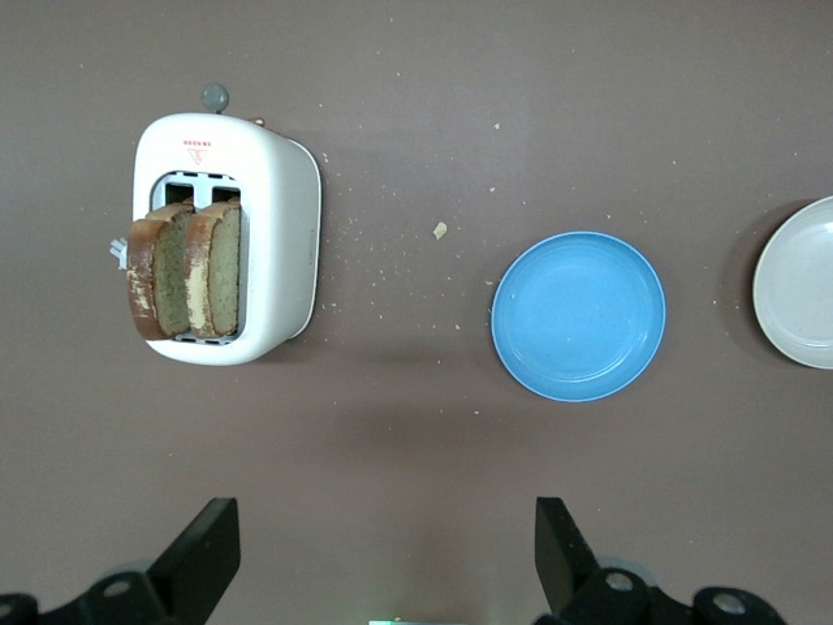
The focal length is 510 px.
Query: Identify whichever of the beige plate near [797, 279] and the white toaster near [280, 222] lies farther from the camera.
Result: beige plate
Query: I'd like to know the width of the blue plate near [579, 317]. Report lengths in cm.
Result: 20
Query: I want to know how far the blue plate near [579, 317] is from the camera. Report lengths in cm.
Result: 59
